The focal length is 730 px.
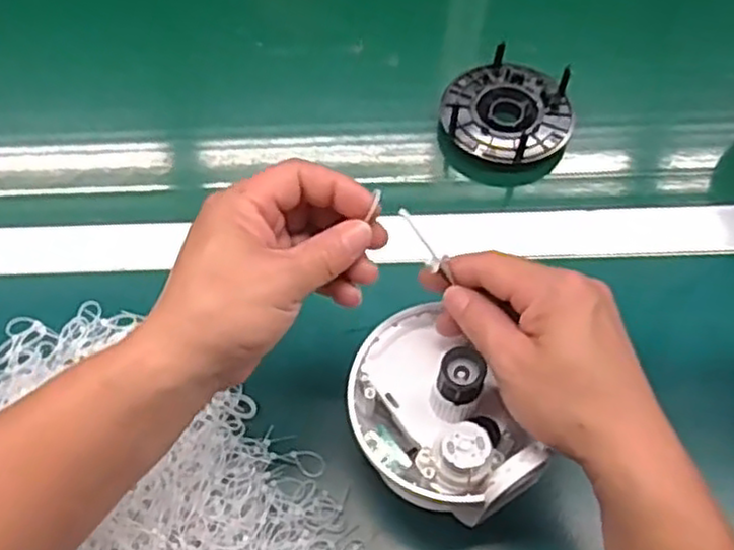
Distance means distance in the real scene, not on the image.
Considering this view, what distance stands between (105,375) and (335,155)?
0.33 m

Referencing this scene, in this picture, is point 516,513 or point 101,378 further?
point 516,513

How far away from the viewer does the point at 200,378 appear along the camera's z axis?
344mm

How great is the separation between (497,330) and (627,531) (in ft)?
0.36

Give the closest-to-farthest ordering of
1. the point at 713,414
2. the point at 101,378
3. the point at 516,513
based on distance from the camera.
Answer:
the point at 101,378 < the point at 516,513 < the point at 713,414

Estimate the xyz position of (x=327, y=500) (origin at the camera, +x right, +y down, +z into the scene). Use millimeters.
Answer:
(-25, 142, 445)

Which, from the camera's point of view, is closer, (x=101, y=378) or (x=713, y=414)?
(x=101, y=378)

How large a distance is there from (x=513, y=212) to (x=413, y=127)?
11.2 centimetres

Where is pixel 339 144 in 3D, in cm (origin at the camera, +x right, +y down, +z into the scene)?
(-2.4, -10.5, 61.4)

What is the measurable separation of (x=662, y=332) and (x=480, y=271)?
0.21 m

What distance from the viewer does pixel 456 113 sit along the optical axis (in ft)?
1.93

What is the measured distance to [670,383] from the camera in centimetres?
51.1

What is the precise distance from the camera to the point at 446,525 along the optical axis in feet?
1.44

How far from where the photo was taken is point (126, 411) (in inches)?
13.02

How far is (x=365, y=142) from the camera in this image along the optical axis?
616mm

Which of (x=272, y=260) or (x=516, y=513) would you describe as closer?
(x=272, y=260)

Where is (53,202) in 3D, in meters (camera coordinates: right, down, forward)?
(-0.256, -0.058, 0.591)

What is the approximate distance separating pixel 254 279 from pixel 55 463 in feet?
0.41

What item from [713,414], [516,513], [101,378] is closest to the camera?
[101,378]

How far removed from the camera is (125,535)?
40.5cm

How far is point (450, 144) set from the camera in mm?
612

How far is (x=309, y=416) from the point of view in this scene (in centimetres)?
48.0
